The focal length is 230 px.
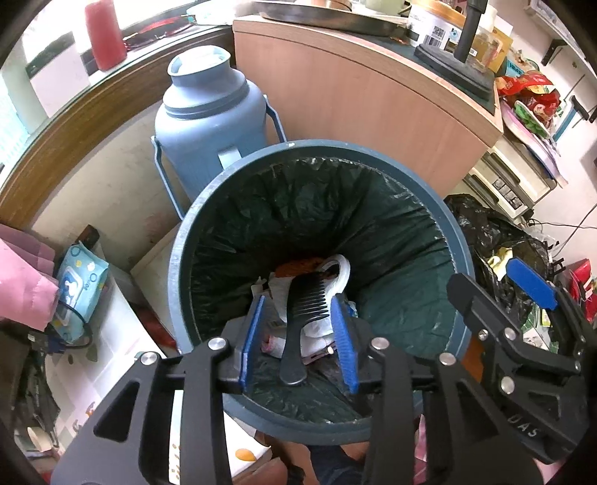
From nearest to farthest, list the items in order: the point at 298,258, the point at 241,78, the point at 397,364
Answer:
the point at 397,364 → the point at 241,78 → the point at 298,258

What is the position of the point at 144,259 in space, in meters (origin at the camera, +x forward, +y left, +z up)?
(0.465, 0.368, -0.040)

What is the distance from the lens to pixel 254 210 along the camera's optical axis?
239 millimetres

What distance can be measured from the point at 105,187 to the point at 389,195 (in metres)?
0.461

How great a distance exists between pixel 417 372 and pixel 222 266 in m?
0.205

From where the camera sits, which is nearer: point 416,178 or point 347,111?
point 416,178

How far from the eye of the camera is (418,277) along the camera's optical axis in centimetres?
24.2

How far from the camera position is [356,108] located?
0.241 metres

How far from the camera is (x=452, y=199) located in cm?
53.1

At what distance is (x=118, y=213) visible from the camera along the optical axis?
36.2 centimetres

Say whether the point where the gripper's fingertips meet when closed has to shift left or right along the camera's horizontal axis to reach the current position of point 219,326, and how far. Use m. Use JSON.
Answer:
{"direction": "left", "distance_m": 0.070}

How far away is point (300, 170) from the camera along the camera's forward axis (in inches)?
9.05

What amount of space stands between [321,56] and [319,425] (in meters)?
0.364

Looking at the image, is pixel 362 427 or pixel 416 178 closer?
pixel 362 427

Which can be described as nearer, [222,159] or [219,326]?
[219,326]

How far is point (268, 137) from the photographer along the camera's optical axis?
0.396 metres

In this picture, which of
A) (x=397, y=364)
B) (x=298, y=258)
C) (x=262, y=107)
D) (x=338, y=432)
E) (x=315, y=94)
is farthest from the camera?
(x=298, y=258)

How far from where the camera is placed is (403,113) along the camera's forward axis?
0.669ft

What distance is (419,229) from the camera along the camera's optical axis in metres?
0.230

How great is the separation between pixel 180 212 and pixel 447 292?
11.36 inches

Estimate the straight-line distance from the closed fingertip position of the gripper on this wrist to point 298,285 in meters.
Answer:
0.235

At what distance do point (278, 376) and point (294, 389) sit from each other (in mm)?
32

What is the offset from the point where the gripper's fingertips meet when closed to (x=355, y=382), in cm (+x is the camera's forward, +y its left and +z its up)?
(-6.6, -1.9, -1.1)

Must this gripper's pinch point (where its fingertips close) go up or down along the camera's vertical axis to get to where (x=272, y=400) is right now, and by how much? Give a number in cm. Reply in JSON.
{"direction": "down", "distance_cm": 8.8}

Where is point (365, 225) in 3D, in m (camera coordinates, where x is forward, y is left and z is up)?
(0.293, -0.090, 0.023)

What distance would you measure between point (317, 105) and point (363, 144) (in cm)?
8.4

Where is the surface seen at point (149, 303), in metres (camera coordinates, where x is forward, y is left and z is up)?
(0.428, 0.331, -0.137)
